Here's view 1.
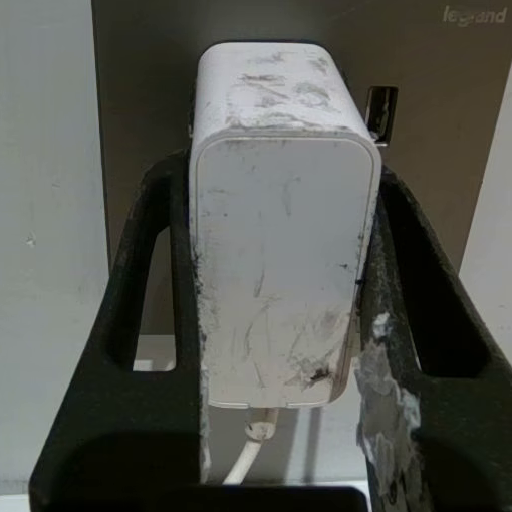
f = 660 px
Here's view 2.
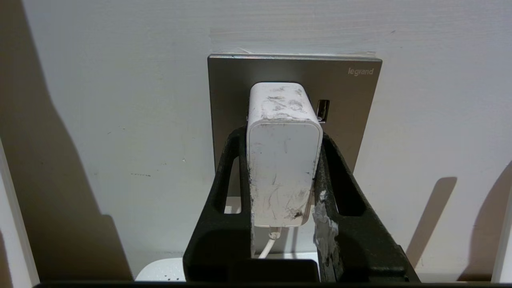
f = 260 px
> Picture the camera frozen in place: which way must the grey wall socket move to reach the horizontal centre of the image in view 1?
left
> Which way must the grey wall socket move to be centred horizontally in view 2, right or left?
left
